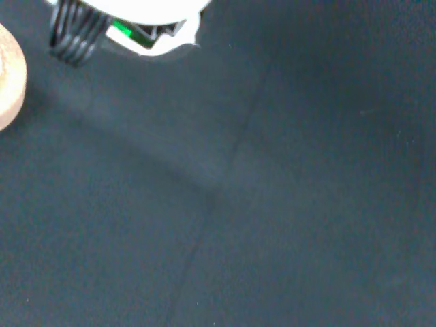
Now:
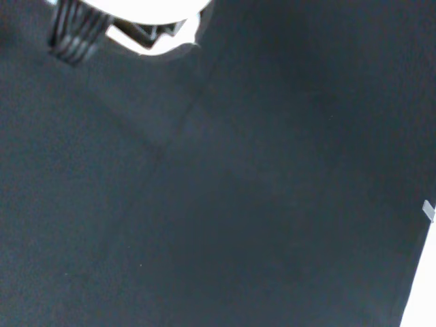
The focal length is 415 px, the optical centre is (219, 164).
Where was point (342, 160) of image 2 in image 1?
[425, 178]
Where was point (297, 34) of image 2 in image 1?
[337, 56]
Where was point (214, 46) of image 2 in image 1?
[251, 81]
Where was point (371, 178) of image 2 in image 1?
out of view
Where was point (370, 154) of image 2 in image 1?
out of view
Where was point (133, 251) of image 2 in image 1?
[203, 308]
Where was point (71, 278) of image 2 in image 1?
out of view
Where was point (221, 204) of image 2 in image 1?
[292, 243]
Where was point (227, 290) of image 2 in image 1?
out of view
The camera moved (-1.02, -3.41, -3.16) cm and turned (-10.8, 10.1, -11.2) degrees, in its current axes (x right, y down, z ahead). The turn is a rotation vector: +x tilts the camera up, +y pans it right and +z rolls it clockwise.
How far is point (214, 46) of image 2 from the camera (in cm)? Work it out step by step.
In image 1: (251, 81)
Lens distortion: small
Corrected for the turn = (251, 81) rotated by (10.8, -10.1, 11.2) degrees = (202, -3)
Disparity in y = -3 − 46 = -49 px
Pixels from centre = -3 − 164 = -167 px
Depth = (focal length × move down − pixels from centre × move ahead) / disparity = (415 × (-3.41) − (-167) × (-3.16)) / (-49) = (-1415.15 − 527.72) / (-49) = -1942.87 / (-49) = 39.7 cm
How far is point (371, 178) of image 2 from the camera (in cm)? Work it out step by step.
In image 1: out of view, so can't triangulate
Estimated depth ≈ 56.7 cm
